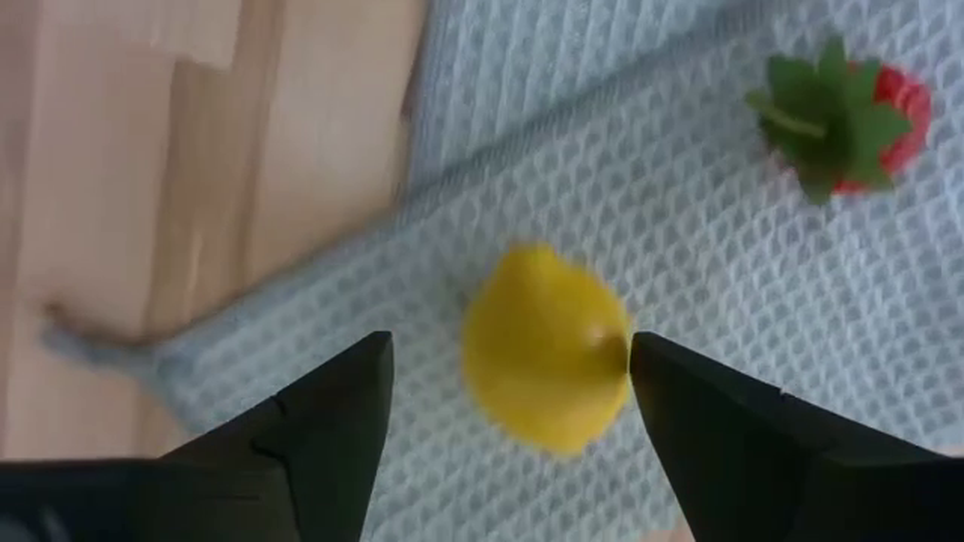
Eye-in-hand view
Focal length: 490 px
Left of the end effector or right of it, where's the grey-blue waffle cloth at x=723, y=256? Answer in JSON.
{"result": "right"}

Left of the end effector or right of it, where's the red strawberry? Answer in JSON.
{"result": "right"}

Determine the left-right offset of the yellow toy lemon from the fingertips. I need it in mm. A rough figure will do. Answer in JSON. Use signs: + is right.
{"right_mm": 6}

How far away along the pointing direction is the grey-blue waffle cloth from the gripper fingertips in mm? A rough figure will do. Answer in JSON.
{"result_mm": 58}

